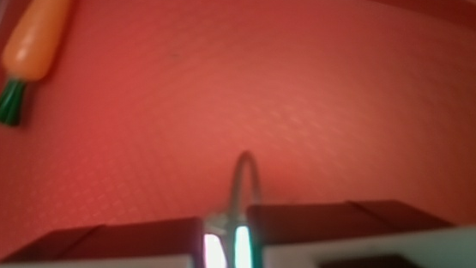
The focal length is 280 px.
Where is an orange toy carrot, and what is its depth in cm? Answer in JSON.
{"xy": [40, 27], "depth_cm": 16.8}
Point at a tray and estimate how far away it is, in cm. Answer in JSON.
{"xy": [268, 78], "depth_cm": 15.9}
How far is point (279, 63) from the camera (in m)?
0.158
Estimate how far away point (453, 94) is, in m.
0.141
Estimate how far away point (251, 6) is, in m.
0.163
